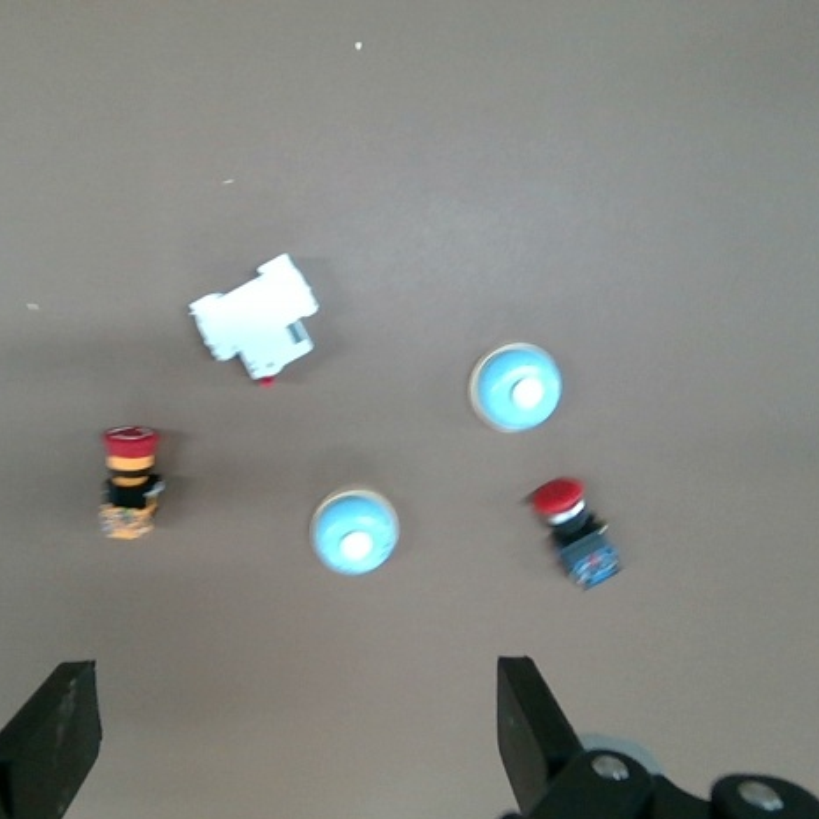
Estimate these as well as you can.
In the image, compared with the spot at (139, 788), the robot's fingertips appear higher.
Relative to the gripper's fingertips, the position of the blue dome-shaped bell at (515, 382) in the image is higher.
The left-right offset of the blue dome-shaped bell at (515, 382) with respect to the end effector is 13.6 cm right.
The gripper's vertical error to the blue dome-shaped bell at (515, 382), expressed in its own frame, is 5.3 cm up.
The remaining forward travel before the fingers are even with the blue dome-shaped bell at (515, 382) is 31.9 cm.
